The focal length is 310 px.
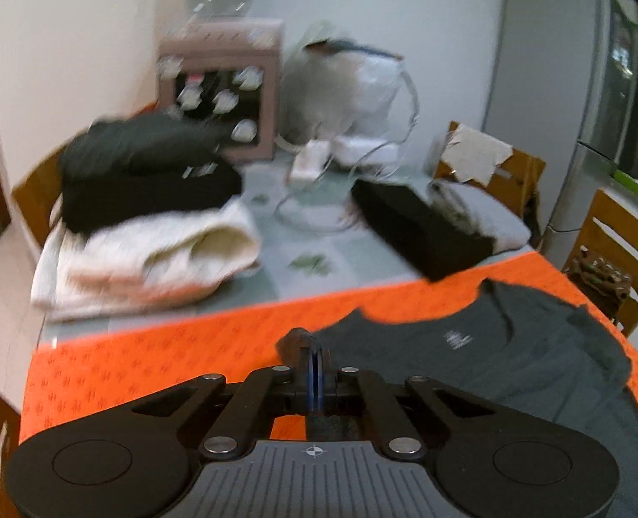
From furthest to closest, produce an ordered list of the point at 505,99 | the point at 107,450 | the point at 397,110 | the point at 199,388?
the point at 505,99, the point at 397,110, the point at 199,388, the point at 107,450

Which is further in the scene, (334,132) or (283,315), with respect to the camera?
(334,132)

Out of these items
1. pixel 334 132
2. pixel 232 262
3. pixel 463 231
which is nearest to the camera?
pixel 232 262

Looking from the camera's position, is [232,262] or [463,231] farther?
[463,231]

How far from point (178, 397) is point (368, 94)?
2.201 ft

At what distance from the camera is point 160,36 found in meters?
0.47

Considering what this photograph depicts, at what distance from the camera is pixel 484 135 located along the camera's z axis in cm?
100.0

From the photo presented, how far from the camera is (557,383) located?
0.25 metres

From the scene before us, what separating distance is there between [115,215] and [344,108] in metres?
0.53

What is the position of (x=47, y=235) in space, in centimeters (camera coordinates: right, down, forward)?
(-43.0, -4.7, 35.8)

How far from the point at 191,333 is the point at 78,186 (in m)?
0.22

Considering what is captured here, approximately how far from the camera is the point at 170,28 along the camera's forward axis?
0.47m

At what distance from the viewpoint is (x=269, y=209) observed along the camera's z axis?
526 millimetres

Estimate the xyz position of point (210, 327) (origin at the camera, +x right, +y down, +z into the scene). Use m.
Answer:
(-0.110, 0.069, 0.299)

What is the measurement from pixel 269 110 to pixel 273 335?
56.3 cm

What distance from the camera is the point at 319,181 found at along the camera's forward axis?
0.65m

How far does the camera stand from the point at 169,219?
1.076 feet

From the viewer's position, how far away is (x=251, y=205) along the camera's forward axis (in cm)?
53.1

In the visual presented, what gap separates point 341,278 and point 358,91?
0.43m

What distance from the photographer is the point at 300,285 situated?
372 millimetres

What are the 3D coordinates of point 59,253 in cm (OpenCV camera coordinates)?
(-32.1, -1.3, 29.1)

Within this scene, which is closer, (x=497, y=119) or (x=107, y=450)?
(x=107, y=450)

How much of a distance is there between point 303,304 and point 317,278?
54mm
